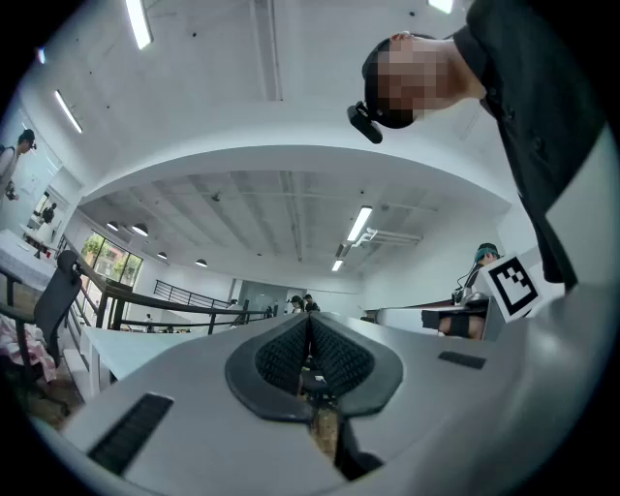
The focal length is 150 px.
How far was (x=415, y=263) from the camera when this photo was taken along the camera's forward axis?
2.935 m

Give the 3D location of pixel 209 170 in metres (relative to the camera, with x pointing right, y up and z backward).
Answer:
(-0.848, 0.626, -1.045)

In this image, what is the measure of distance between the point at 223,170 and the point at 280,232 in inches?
152.42

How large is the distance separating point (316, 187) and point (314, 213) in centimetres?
83.4

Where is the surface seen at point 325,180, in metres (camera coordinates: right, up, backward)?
(0.338, 1.176, -2.638)

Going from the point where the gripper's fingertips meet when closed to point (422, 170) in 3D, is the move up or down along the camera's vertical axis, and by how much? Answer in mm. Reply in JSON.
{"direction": "up", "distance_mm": 577}

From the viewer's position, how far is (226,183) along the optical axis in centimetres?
311.9

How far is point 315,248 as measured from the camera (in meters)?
5.325

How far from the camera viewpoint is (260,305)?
21.680ft

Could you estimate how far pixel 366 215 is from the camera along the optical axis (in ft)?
8.034

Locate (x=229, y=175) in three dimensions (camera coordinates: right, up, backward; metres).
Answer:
(-1.653, 1.397, -2.688)

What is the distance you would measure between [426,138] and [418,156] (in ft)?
1.198

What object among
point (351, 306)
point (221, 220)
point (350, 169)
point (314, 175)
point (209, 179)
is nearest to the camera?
point (350, 169)

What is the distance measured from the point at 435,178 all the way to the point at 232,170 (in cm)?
161.1

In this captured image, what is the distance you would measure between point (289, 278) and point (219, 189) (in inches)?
181.93

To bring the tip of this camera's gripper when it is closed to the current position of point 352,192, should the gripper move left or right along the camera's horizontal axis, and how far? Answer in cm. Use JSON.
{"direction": "right", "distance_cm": 87.7}

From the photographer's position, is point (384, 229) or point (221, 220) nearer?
point (384, 229)

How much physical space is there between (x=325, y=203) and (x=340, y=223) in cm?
79.9

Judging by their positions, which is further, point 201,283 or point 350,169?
point 201,283

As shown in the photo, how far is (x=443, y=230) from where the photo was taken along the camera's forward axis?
2.095 m

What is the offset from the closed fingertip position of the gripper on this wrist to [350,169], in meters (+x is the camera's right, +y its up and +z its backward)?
(0.295, 0.584, -0.857)

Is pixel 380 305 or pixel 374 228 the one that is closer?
pixel 374 228

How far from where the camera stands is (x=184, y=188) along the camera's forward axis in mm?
3249

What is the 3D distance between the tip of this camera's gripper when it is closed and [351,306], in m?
6.856

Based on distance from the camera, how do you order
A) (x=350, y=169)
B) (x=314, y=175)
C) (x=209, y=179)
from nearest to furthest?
(x=350, y=169) → (x=314, y=175) → (x=209, y=179)

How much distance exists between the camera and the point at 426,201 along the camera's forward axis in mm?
2329

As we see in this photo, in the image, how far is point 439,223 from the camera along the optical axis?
7.246ft
